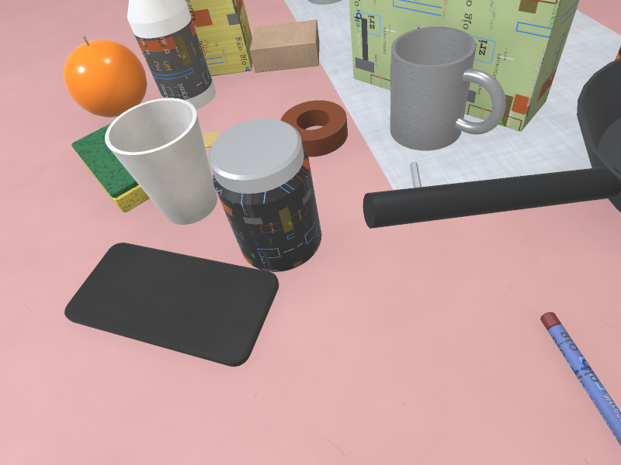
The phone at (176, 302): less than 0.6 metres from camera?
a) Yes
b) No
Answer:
a
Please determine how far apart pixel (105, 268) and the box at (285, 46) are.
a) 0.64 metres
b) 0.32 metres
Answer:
b
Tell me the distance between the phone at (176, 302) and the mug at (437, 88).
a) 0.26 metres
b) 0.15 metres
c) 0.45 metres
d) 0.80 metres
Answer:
a
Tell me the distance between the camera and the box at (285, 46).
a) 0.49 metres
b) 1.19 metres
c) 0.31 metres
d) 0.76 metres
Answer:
a
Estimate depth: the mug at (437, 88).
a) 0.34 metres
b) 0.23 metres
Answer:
a
